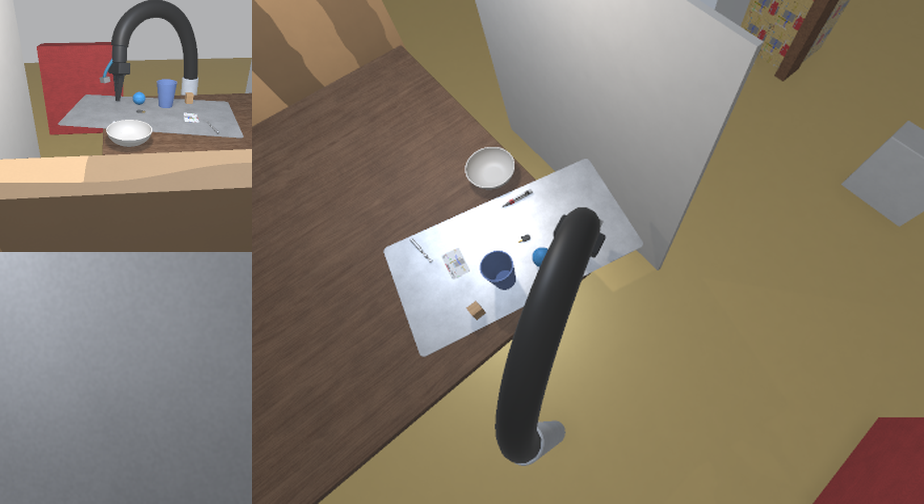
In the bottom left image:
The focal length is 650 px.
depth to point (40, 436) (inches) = 4.1
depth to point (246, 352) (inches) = 3.6
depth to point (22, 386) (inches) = 4.1
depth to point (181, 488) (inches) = 3.9
